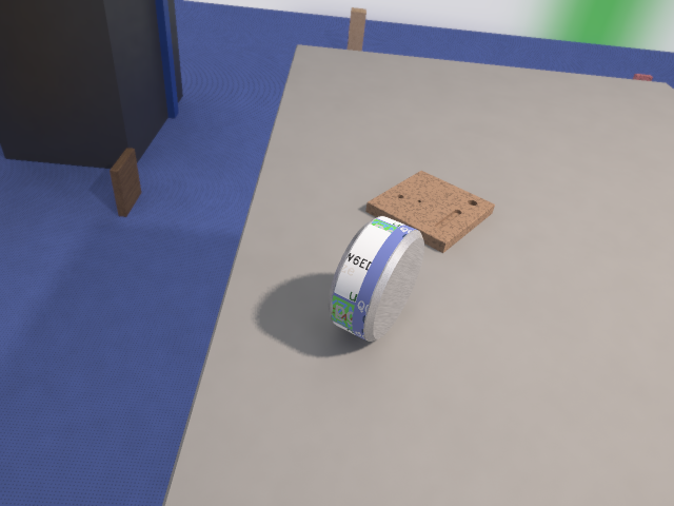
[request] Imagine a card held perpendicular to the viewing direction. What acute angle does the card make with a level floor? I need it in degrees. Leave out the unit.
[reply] 52
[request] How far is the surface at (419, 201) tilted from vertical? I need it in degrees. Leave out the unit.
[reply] 90
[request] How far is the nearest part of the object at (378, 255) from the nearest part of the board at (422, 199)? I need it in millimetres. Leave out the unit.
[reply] 77
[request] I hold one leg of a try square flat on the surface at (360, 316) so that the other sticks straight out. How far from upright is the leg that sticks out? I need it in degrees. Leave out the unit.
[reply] 88
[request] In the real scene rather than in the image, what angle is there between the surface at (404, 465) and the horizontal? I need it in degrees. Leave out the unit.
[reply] 0
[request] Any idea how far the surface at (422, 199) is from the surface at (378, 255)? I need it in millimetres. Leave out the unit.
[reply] 205
